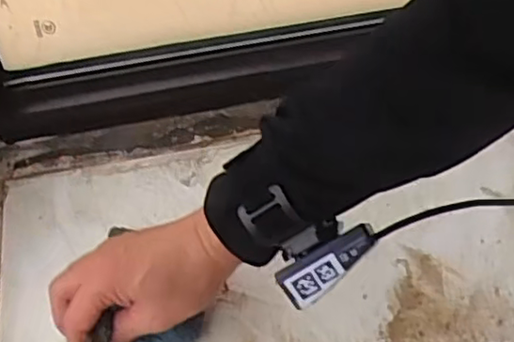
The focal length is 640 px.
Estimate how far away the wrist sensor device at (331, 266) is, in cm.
42.5
